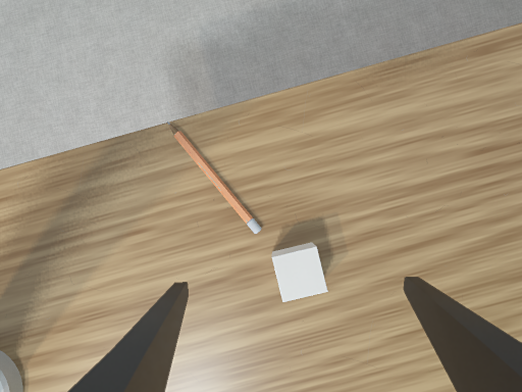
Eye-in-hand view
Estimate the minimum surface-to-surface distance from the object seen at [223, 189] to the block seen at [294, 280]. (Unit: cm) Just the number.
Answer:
2.3
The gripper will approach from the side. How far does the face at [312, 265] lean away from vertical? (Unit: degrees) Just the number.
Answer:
90
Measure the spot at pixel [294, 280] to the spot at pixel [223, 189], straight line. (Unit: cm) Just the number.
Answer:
10.9
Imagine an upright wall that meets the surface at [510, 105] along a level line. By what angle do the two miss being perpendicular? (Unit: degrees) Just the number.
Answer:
0
